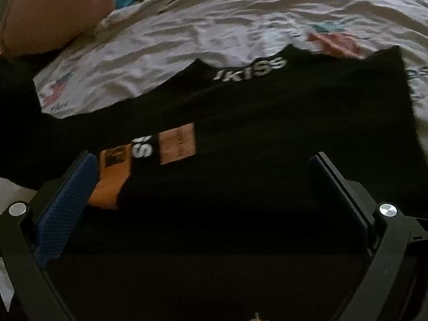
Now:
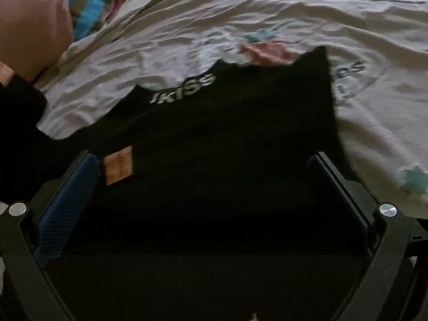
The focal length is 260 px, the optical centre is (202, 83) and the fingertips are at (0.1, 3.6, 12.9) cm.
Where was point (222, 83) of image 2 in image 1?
[293, 69]
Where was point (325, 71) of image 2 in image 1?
[402, 70]
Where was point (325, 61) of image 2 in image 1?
[400, 61]
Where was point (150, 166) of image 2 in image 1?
[214, 147]
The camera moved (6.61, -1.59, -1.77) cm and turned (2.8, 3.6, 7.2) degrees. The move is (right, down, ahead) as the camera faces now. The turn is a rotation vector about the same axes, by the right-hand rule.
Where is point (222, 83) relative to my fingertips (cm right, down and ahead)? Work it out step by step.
Same point in image 1: (293, 69)
Lens distortion: too large to triangulate
Depth ≈ 32.7 cm
Right of the camera = (x - centre x) · depth / focal length = (222 - 202) · 32.7 / 260 = 2.5 cm
Down from the camera = (y - centre y) · depth / focal length = (83 - 83) · 32.7 / 260 = 0.0 cm
From the fingertips = (right, down, depth) - fingertips = (2.5, 0.0, 32.7) - (0.1, 3.6, 12.9) = (2.4, -3.6, 19.8) cm
Between the fingers? no
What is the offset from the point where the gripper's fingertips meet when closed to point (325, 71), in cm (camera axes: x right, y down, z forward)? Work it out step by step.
Same point in image 1: (402, 70)
Lens distortion: too large to triangulate
Depth ≈ 23.7 cm
Right of the camera ≈ 12.2 cm
Down from the camera ≈ -1.2 cm
From the fingertips = (right, down, depth) - fingertips = (12.2, -1.2, 23.7) - (0.1, 3.6, 12.9) = (12.1, -4.8, 10.8) cm
Between the fingers? no
